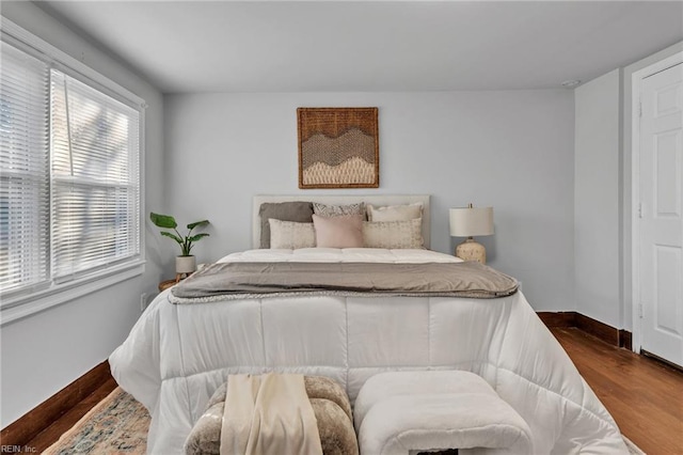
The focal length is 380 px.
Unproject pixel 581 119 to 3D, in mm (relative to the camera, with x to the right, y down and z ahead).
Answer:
(2367, -1070, 3789)

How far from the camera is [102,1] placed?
7.08 feet

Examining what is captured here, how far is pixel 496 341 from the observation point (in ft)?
5.85

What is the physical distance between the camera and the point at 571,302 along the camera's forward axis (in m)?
3.93

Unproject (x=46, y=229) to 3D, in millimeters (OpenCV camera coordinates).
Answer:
(-1722, 9, 2238)

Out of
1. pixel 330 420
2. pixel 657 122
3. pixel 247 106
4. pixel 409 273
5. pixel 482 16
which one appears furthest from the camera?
pixel 247 106

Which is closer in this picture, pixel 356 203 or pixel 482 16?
pixel 482 16

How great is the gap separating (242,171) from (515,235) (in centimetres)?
287

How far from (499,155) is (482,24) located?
1.71 meters

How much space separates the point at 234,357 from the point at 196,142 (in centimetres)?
275

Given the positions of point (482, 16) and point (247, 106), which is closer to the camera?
point (482, 16)

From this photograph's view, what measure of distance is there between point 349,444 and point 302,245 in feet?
6.82

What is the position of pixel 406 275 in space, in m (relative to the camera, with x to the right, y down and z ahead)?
(0.32, 0.24, 1.92)

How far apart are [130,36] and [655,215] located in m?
4.07

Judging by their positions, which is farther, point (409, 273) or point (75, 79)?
point (75, 79)

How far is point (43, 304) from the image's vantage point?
2.15 m

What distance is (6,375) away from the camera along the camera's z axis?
1934 millimetres

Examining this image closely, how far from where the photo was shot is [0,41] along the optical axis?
1.90 meters

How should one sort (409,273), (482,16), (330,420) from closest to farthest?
1. (330,420)
2. (409,273)
3. (482,16)

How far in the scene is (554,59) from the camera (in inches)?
121

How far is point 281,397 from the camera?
4.75 feet

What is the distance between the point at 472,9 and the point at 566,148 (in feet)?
7.44

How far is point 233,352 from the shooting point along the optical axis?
1.75m
